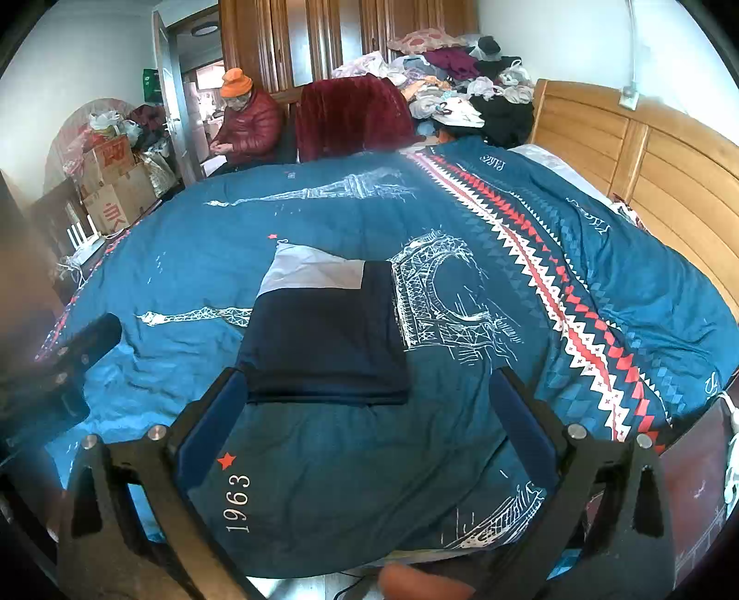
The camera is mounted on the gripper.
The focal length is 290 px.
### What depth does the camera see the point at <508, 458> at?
It's about 10.3 inches away.

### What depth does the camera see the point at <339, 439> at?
It's about 12.5 inches away.

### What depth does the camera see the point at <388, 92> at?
It's about 50.0 inches away.

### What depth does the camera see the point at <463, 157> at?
It's about 42.9 inches away.

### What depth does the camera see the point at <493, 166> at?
It's about 37.0 inches away.

